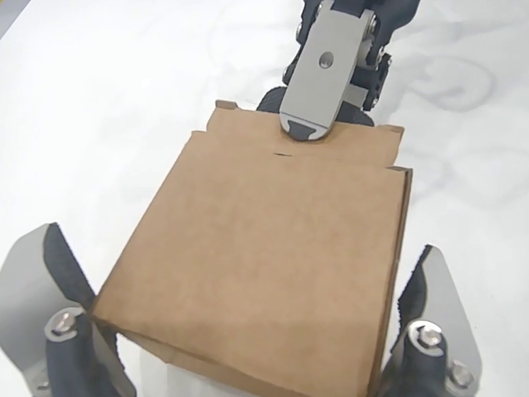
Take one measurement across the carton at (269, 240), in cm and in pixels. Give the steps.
Actual size ≈ 8.4 cm
Edge pixels: (153, 199), (394, 285)
Size in pixels = sqrt((394 - 153)^2 + (285 - 199)^2) = 256 px
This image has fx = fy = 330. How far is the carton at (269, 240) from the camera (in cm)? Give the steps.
Distance = focal length * actual size / size in pixels = 330 * 8.4 / 256 = 10.8 cm
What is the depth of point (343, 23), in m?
0.115
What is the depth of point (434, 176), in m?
0.207
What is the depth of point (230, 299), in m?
0.095
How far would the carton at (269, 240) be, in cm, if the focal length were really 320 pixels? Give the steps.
Distance = focal length * actual size / size in pixels = 320 * 8.4 / 256 = 10.5 cm
